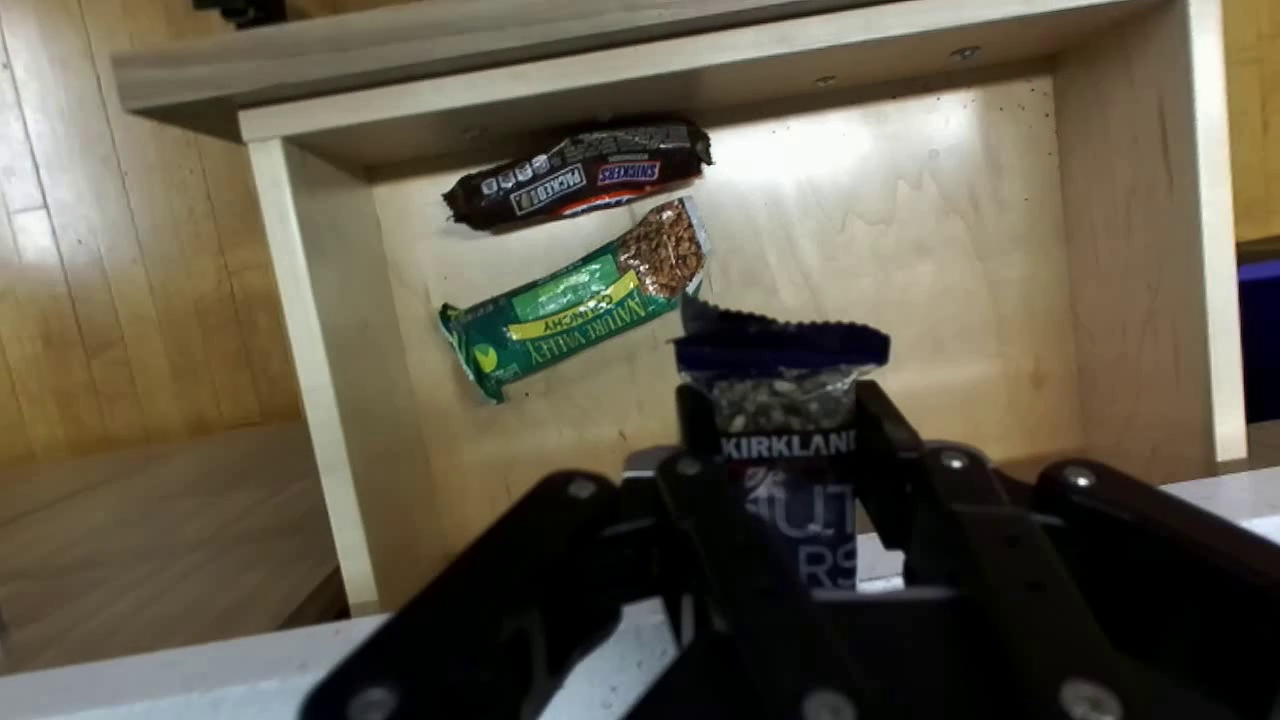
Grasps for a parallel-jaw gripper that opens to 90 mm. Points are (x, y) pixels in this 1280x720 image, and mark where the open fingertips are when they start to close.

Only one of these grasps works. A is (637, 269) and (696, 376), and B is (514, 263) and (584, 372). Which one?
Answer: B

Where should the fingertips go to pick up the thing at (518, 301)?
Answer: [[560, 245], [613, 357]]

